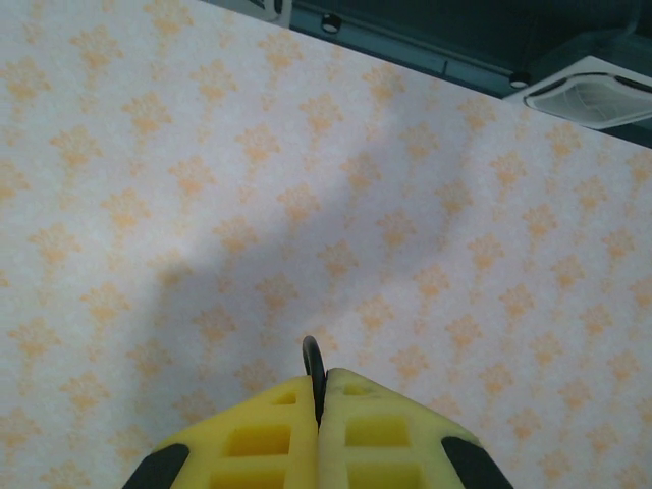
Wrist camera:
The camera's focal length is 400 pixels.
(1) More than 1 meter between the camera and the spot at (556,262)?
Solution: no
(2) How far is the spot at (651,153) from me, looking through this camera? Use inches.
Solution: approx. 24.4 inches
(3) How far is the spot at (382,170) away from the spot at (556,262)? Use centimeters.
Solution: approx. 31.0 centimeters
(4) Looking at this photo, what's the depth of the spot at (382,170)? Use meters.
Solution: approx. 0.558 meters
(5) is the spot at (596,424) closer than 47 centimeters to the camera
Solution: no
